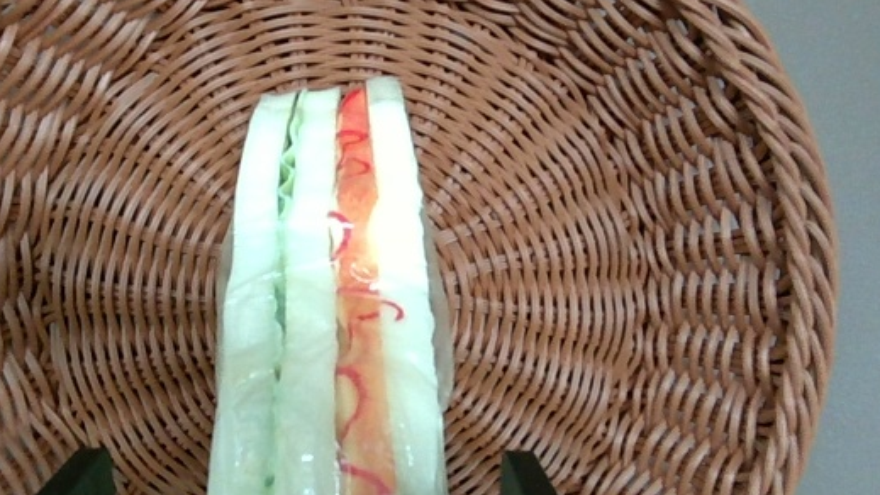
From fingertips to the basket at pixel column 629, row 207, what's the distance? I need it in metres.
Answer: 0.149 metres
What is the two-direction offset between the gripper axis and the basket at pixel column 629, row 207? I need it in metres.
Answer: 0.110 metres right, 0.055 metres up
